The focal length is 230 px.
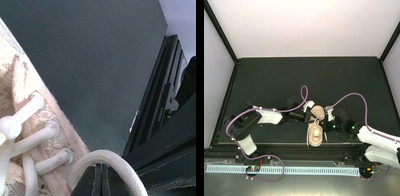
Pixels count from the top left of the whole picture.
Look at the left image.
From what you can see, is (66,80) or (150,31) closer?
(66,80)

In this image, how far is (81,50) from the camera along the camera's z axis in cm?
23.2

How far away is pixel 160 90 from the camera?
1.321 ft

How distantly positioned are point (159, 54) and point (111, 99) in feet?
0.775

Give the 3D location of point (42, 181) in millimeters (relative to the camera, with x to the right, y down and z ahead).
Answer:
(-24, 37, 98)

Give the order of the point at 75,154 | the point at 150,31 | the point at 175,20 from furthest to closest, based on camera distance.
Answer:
the point at 175,20 → the point at 150,31 → the point at 75,154

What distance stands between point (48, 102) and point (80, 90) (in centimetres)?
10.4

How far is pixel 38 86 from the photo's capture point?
11.4 centimetres

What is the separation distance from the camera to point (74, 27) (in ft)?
0.747

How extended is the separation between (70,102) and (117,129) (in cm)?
8.6

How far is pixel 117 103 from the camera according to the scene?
27.5 cm

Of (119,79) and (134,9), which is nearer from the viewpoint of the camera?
(119,79)

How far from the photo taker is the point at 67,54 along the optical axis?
0.212 meters

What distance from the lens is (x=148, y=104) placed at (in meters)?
0.357

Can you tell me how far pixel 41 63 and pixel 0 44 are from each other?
8.3cm

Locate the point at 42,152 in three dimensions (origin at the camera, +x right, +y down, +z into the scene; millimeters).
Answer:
(-25, 25, 101)

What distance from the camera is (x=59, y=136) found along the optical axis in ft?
0.375

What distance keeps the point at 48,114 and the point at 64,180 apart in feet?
0.107

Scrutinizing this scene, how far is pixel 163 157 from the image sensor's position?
0.333ft

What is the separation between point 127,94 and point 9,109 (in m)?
0.205

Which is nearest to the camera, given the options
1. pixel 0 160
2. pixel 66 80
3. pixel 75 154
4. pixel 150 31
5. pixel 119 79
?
pixel 0 160

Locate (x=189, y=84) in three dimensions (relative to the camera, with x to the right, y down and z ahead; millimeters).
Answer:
(57, -9, 139)

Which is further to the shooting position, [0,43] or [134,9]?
[134,9]
